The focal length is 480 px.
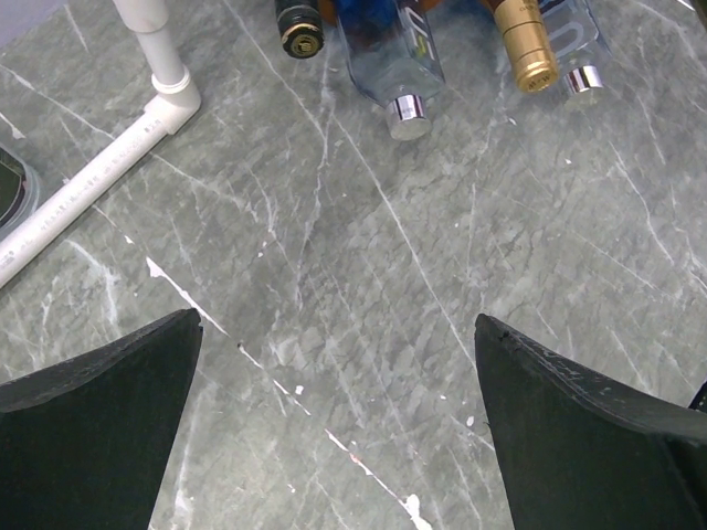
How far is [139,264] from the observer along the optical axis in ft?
1.366

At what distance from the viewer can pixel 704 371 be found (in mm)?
410

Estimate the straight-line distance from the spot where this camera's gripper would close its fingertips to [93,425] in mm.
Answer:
75

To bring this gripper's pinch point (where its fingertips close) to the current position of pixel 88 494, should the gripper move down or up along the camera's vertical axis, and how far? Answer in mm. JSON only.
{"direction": "down", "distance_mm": 25}

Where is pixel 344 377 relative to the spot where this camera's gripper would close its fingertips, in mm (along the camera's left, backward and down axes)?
(2, -247, 75)

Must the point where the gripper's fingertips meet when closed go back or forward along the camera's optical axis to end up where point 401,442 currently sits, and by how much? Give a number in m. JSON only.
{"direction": "forward", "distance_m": 0.234}

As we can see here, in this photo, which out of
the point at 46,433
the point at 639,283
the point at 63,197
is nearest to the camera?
the point at 46,433

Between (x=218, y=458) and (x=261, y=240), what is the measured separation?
0.185 metres

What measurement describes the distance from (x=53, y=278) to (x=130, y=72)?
21.7cm

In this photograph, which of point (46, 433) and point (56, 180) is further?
point (56, 180)

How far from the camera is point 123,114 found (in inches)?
18.06

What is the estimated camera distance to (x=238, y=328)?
40.4 centimetres

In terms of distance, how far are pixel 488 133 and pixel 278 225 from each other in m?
0.225

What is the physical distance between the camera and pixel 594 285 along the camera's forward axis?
1.407 feet

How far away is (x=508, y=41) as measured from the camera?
1.096 feet

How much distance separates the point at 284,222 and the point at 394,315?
13.0 centimetres

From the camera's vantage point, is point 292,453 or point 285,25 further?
point 292,453

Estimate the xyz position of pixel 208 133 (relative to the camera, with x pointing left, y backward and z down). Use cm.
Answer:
(13.9, -45.6, -12.6)

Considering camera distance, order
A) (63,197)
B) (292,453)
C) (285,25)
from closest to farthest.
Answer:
(285,25)
(292,453)
(63,197)

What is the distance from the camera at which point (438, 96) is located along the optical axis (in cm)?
48.0

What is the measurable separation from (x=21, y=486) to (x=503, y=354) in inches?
4.00

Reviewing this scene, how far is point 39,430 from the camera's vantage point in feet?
0.245

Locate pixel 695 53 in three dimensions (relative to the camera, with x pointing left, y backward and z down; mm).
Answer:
(-372, -512, -230)

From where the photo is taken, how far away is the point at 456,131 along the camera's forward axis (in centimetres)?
46.9

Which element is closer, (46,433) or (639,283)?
(46,433)

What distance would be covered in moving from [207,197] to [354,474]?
271 millimetres

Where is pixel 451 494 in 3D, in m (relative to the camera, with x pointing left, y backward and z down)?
(-0.077, -0.373, 0.181)
